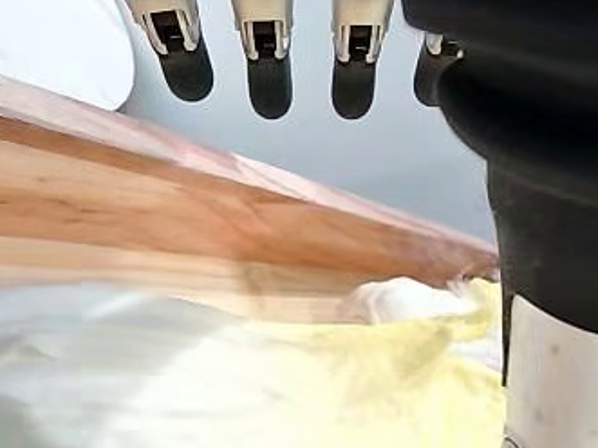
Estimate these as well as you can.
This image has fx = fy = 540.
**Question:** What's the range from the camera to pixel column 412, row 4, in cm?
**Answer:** About 6.7 cm.

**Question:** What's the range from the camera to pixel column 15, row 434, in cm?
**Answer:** About 12.7 cm.

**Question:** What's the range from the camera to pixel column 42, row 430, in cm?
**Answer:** About 13.0 cm.

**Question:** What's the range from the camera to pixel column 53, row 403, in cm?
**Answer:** About 13.5 cm.

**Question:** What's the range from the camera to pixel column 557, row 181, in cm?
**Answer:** About 6.2 cm.

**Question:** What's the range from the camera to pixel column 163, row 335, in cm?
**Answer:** About 16.8 cm.

